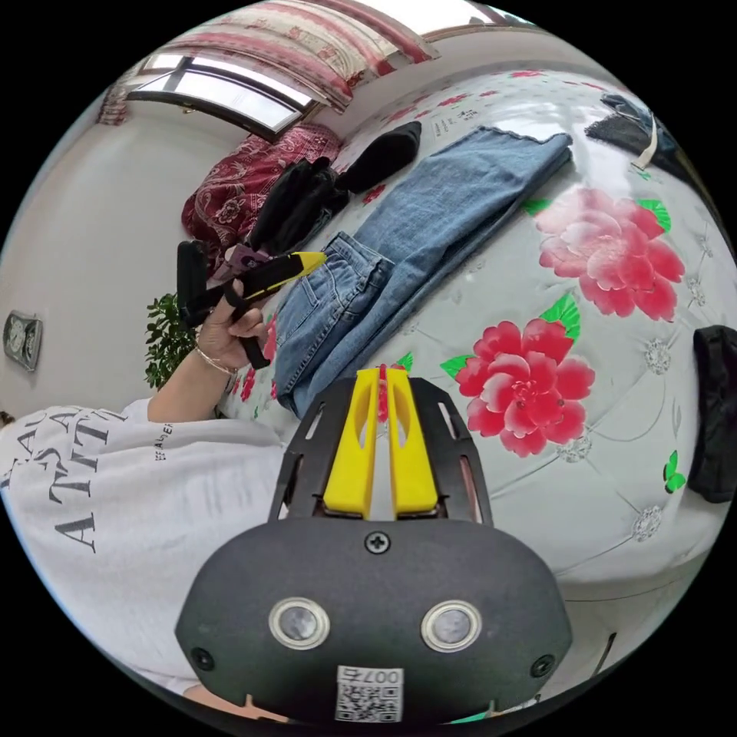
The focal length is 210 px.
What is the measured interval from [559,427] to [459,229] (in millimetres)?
273

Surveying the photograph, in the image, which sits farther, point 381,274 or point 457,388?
point 381,274

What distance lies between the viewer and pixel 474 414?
21.2 cm

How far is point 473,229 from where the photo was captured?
0.789ft

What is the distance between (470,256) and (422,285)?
0.084 meters

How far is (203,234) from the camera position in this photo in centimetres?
104.9

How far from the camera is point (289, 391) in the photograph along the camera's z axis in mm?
415

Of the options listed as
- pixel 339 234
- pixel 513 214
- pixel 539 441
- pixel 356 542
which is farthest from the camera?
pixel 339 234

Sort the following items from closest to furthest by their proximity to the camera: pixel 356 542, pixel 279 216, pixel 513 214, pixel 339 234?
1. pixel 356 542
2. pixel 513 214
3. pixel 339 234
4. pixel 279 216

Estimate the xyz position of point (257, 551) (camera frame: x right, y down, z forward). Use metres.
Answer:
(-0.029, 0.045, 0.040)

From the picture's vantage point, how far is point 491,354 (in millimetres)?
216

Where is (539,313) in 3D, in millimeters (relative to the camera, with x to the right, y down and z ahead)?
(185, -69, 186)

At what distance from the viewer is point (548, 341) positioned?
0.175 metres

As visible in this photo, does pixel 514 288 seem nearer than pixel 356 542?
No

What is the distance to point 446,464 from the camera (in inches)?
2.71

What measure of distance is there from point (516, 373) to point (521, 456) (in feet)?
0.273

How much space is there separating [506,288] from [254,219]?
1277mm

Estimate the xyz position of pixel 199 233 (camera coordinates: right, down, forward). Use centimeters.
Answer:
(-120.6, -101.3, 103.7)

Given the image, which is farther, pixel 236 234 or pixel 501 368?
pixel 236 234

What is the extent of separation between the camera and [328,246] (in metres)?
0.474

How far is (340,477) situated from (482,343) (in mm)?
223

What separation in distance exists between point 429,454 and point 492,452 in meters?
0.162

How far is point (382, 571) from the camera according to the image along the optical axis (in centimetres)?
3.8
